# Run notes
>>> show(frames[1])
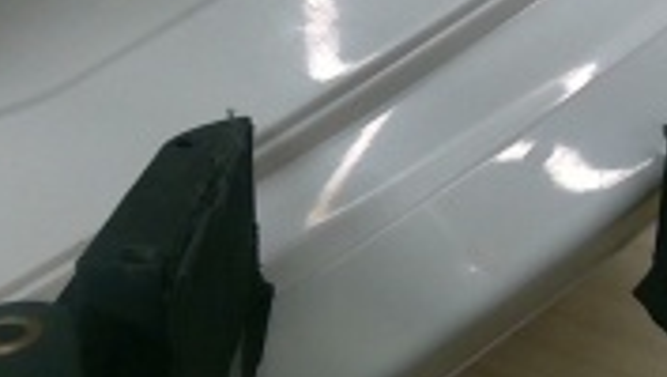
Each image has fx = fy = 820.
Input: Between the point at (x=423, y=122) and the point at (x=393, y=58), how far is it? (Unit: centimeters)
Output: 1.4 cm
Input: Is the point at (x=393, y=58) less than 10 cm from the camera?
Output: No
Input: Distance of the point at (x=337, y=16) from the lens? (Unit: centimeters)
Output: 14.9 cm
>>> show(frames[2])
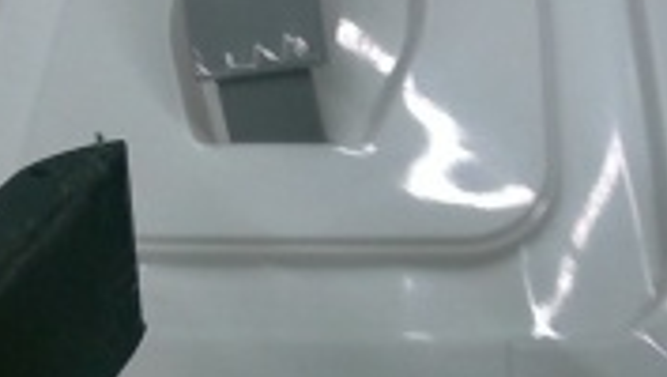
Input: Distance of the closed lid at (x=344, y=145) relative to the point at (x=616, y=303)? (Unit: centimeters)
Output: 5.9 cm
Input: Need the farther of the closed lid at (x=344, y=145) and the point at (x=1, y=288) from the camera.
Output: The closed lid at (x=344, y=145)
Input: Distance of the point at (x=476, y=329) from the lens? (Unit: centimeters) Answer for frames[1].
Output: 9.8 cm
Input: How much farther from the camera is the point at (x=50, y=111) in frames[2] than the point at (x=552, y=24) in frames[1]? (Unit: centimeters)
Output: 3.8 cm
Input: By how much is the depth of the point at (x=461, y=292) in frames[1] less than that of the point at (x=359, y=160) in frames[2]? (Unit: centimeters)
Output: 6.3 cm
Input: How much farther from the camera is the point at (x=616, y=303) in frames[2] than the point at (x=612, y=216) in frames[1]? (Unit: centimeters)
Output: 3.9 cm
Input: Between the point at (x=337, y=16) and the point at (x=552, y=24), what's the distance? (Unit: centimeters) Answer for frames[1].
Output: 3.9 cm
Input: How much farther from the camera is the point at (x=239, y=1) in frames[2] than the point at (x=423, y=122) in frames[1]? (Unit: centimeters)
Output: 2.7 cm
